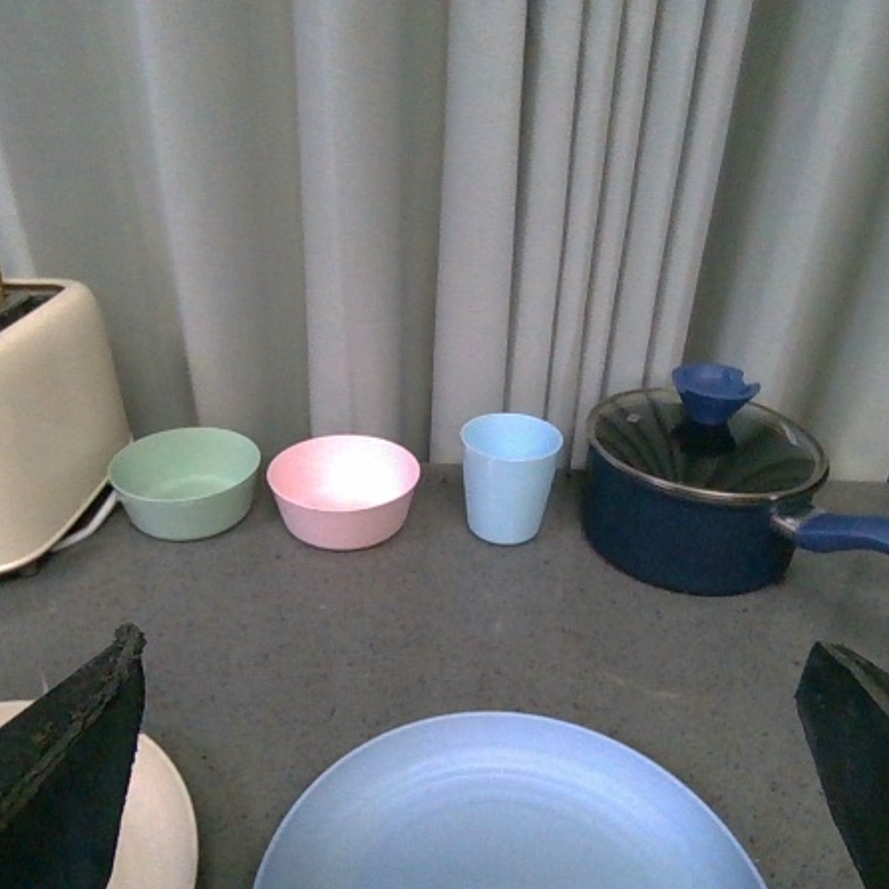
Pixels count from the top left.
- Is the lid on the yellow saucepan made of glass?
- The saucepan with the glass lid is dark blue, not yellow.
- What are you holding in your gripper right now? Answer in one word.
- Nothing
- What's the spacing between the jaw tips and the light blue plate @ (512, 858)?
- ~0.318 metres
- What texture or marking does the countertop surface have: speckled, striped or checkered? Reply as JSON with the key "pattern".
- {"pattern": "speckled"}
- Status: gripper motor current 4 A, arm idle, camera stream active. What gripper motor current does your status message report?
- 4 A
